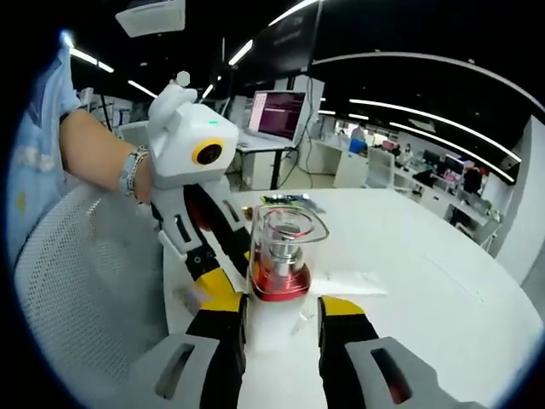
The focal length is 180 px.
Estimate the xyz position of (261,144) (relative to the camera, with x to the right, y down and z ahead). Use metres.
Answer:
(-0.088, -0.268, 0.660)

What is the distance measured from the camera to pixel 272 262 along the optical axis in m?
0.095

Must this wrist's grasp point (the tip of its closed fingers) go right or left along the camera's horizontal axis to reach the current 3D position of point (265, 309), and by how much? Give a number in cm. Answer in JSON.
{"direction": "left", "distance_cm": 2.2}

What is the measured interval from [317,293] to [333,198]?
1.445ft

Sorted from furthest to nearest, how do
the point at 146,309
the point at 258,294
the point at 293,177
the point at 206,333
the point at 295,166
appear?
1. the point at 295,166
2. the point at 293,177
3. the point at 146,309
4. the point at 258,294
5. the point at 206,333

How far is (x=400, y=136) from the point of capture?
4.457 meters

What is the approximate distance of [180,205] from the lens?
0.452 ft

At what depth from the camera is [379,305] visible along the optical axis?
235mm

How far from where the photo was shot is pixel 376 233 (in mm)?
453

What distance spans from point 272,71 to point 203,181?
0.727 meters

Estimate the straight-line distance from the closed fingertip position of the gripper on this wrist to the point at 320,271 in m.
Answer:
0.141

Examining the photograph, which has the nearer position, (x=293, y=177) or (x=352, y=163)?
(x=352, y=163)

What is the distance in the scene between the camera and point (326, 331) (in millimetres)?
71

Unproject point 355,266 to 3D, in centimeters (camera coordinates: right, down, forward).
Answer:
(13.8, 10.1, 31.9)

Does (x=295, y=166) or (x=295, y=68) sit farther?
(x=295, y=166)

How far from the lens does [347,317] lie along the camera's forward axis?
78mm

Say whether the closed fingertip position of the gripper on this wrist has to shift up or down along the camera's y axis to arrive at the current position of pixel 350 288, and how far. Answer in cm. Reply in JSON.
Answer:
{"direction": "down", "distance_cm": 5.9}

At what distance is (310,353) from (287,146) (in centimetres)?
67.2

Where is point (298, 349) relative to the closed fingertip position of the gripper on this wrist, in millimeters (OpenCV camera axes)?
(6, 103, 39)

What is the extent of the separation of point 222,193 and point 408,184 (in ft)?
8.914

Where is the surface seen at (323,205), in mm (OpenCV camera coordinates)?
(122, -24, 549)

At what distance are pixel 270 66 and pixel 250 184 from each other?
155.2 cm

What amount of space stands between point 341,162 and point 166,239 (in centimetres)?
303.8

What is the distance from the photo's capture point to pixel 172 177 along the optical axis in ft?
0.403

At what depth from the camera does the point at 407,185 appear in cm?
213.8

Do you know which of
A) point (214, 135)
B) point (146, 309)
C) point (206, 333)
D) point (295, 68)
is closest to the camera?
point (206, 333)

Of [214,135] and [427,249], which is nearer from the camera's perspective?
[214,135]
